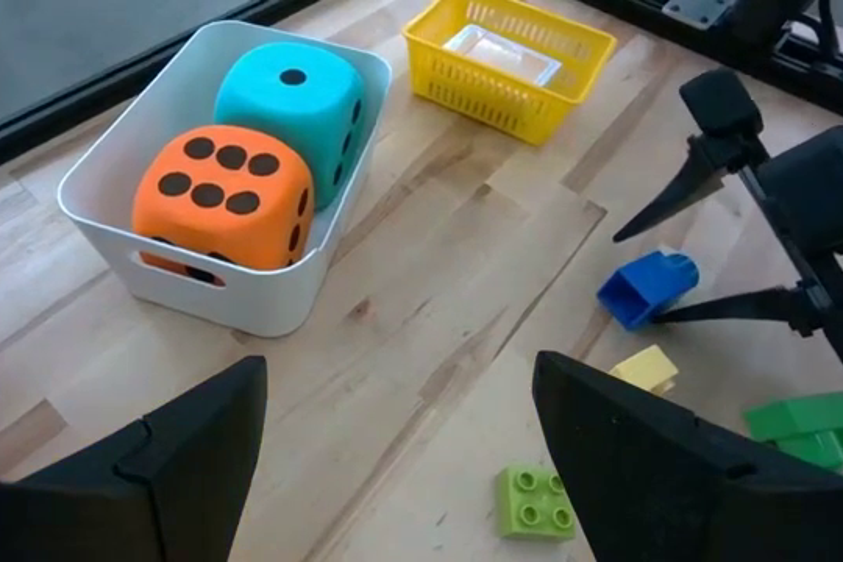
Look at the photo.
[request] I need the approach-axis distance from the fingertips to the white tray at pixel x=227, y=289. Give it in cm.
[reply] 15.2 cm
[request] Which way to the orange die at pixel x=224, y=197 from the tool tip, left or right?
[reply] left
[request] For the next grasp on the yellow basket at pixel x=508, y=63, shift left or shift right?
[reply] right
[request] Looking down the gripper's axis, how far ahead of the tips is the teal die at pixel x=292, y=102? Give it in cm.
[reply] 22.4 cm
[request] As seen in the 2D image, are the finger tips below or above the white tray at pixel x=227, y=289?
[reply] below
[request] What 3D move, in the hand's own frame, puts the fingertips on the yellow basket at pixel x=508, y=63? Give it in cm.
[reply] 11.5 cm right, 8.7 cm up, 36.1 cm forward
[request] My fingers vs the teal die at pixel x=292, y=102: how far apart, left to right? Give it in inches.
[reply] 1.9 in left
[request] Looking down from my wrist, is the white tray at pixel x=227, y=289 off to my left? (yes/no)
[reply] yes
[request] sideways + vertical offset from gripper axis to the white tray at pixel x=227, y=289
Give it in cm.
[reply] 7.8 cm left, 3.7 cm down
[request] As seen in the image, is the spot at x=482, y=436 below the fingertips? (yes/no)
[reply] yes
